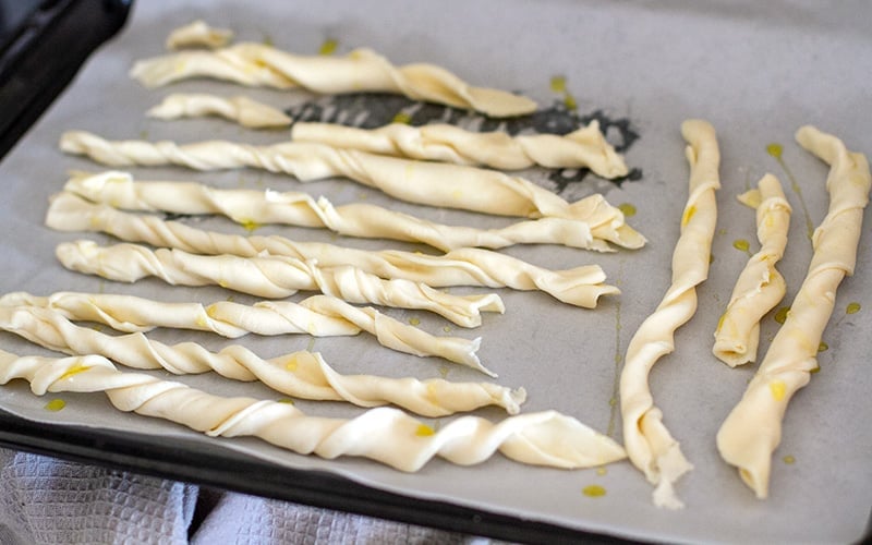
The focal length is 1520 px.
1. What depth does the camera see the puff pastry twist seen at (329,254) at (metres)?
0.564
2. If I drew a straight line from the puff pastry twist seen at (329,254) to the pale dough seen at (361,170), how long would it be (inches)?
1.8
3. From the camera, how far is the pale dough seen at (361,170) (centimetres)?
59.5
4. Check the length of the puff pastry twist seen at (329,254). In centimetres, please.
21.2
